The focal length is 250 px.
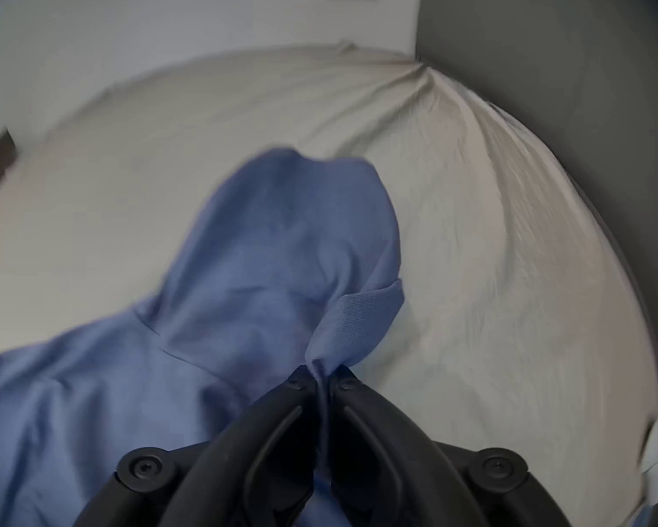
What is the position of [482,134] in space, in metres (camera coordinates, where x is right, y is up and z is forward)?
(0.225, 0.188, 0.283)

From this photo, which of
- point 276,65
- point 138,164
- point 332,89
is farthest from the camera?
point 276,65

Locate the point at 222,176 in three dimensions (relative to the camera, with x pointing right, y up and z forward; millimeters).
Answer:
(-99, 81, 206)

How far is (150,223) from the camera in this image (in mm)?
176

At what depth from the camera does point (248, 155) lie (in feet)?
0.735

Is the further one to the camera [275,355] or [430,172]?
[430,172]

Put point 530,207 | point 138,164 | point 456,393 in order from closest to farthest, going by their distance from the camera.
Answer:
point 456,393, point 530,207, point 138,164

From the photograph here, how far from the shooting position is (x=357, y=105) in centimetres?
29.8

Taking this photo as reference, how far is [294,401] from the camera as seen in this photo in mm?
77

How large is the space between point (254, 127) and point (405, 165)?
181mm

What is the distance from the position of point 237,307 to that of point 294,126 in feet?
0.737

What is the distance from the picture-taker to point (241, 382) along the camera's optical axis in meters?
0.114

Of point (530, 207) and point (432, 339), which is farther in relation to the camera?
point (530, 207)

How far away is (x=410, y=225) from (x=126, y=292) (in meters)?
0.218

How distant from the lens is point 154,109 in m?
0.345

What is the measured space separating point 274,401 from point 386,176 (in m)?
0.194

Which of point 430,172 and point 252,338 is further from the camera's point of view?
point 430,172

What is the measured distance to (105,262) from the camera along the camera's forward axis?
0.153 metres

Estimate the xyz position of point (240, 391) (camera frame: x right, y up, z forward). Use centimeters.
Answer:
(-4.6, -6.7, 11.2)

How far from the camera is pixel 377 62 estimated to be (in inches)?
20.28

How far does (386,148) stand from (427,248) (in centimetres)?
12.9

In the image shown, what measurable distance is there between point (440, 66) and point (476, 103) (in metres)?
0.306

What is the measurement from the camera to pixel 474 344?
124mm
